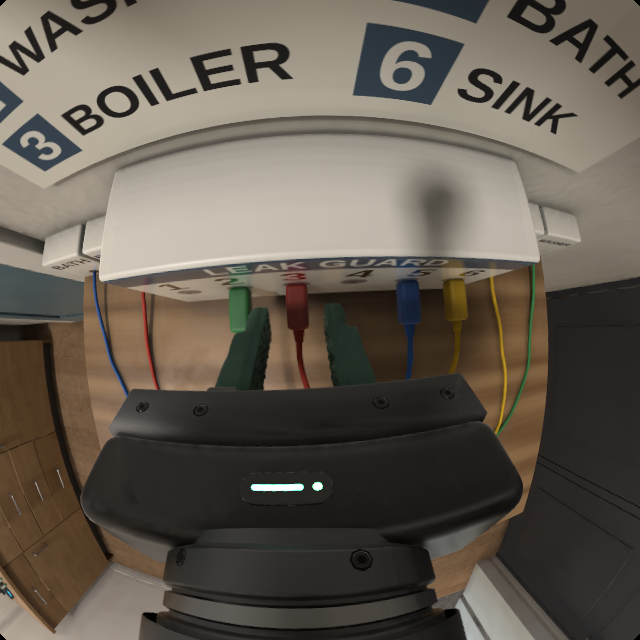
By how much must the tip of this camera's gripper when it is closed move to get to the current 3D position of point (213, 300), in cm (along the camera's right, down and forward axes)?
(-8.1, -1.7, 6.5)

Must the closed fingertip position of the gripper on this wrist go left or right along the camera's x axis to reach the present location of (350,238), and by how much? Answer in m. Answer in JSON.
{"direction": "right", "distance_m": 0.027}

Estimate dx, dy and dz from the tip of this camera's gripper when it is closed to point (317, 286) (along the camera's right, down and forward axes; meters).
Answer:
(0.012, -0.024, 0.028)

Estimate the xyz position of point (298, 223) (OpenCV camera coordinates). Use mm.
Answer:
(-9, -42, 112)

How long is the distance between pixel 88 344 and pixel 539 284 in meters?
0.52

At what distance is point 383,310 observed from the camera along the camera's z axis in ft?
0.77

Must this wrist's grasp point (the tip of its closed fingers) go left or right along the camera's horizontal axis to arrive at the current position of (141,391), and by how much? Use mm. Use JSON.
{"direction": "left", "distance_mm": 45}

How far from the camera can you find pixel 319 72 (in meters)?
0.07

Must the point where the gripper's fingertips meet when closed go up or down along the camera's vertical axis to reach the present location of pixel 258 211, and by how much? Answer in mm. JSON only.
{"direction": "up", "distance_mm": 48}

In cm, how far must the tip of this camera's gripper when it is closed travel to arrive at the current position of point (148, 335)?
16.5

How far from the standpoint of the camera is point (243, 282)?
0.16 meters

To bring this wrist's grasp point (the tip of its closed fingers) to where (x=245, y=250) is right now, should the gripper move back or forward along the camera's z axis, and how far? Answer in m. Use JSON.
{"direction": "back", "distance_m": 0.052}

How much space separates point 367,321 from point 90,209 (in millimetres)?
254

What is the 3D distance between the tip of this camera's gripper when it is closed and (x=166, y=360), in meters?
0.15

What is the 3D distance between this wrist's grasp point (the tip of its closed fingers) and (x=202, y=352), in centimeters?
11.5

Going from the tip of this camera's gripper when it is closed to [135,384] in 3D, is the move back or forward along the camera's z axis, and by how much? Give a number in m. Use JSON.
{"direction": "forward", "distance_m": 0.059}

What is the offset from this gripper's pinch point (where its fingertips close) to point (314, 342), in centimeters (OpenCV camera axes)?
(0.9, 1.9, 6.7)

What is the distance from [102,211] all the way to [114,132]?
10.7cm

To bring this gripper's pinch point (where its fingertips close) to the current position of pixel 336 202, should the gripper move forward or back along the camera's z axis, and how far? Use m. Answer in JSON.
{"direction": "back", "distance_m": 0.050}

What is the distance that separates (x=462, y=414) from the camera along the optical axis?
0.06 meters
